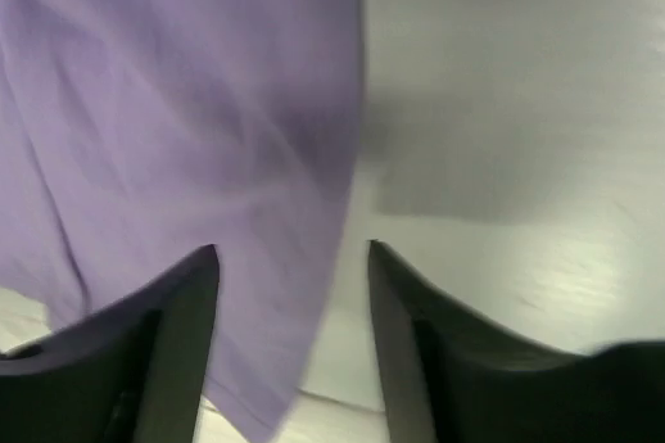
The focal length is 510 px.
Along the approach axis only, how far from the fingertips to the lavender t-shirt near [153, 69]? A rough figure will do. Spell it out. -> four centimetres
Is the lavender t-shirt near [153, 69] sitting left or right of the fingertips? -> left
